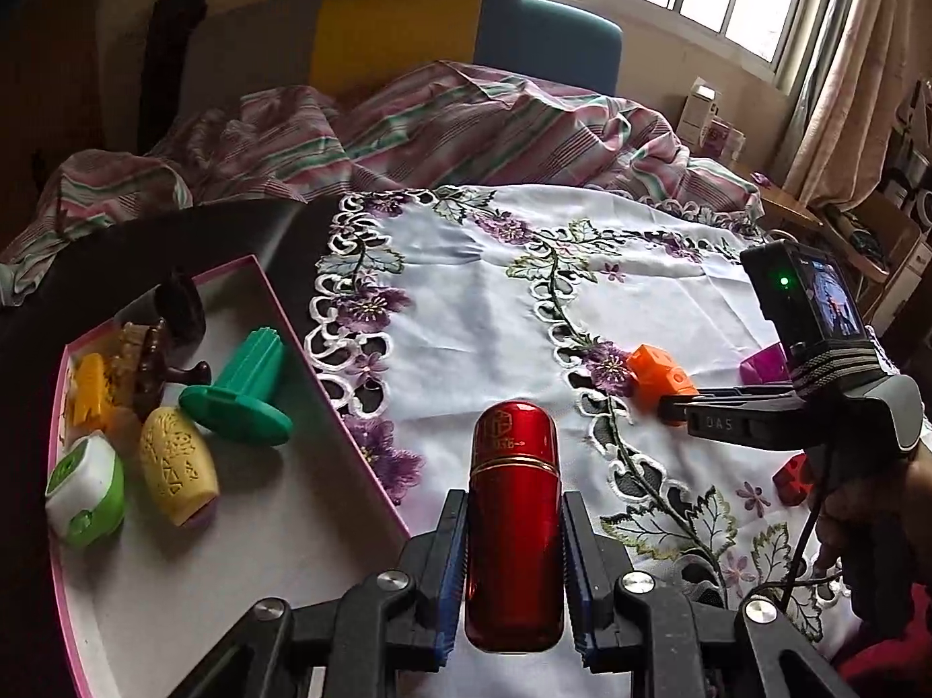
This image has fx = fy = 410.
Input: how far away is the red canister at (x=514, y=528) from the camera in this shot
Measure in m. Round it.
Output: Its depth is about 0.10m.
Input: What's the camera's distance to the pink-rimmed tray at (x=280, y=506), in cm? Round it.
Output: Somewhere near 18cm.
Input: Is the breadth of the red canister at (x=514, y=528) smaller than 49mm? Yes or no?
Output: yes
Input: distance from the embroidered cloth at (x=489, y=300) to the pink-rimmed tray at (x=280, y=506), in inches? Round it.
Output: Straight line: 9in.
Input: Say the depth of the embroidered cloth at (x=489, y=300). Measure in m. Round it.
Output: The camera is 0.33m from the embroidered cloth at (x=489, y=300).
